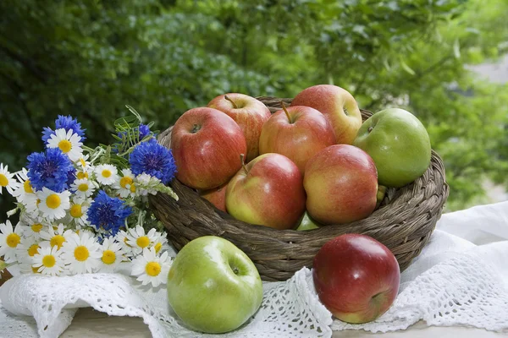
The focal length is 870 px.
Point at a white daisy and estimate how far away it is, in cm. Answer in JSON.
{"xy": [81, 253], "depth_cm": 76.7}
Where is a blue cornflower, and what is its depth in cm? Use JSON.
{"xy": [50, 170], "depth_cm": 74.5}
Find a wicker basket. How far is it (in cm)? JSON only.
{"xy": [302, 247], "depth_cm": 75.6}
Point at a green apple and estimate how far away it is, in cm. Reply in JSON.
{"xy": [213, 286], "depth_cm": 70.0}
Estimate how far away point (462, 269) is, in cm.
80.2
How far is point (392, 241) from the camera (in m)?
0.772
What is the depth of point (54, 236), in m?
0.772
